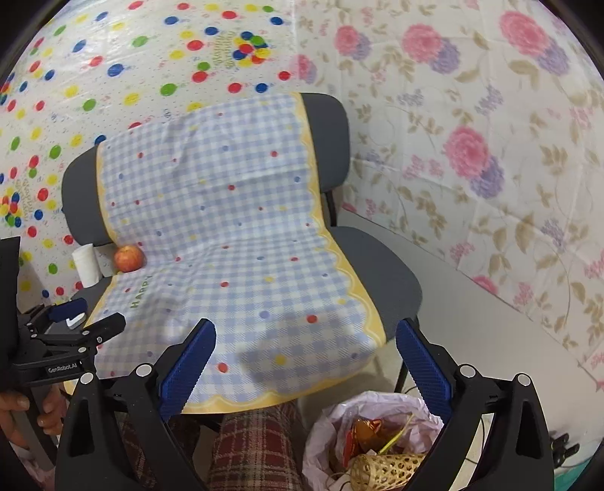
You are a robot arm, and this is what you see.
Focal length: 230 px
camera to the surface at <158, 153> distance pls

roughly 425 mm

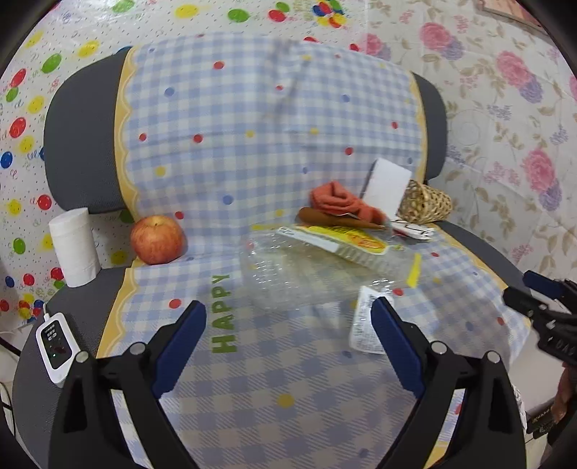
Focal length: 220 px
camera to the surface at <339, 236> distance pls

roughly 256 mm

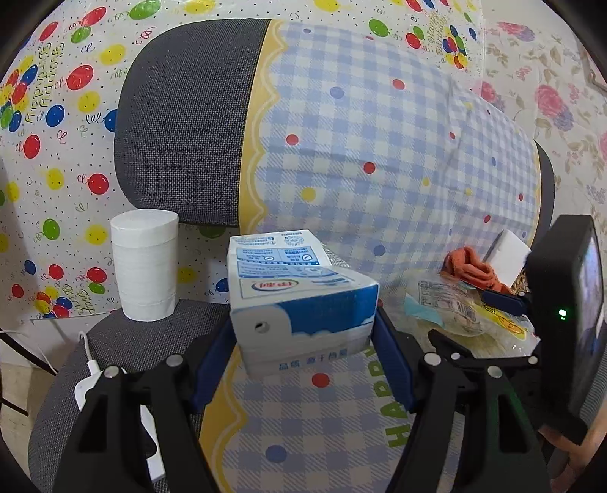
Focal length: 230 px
camera to the surface at <443, 429> distance pls

roughly 40 mm

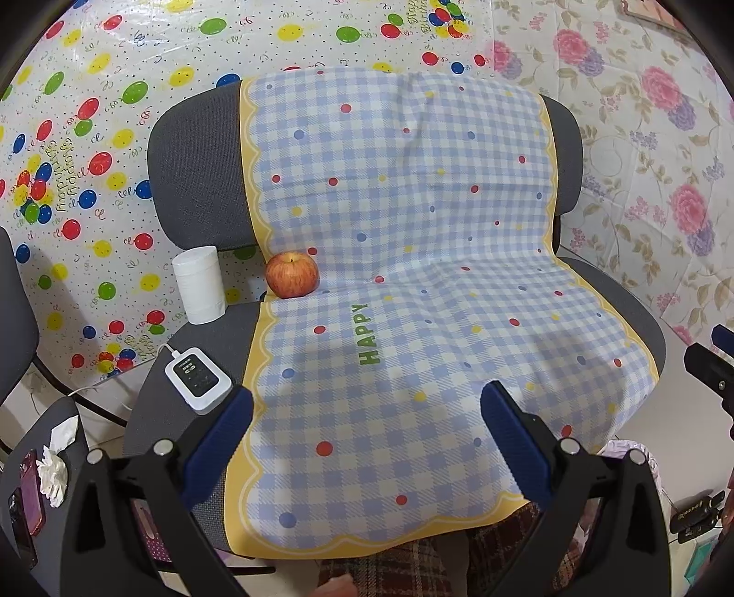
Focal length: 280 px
camera to the surface at <308, 354> distance pls

roughly 336 mm

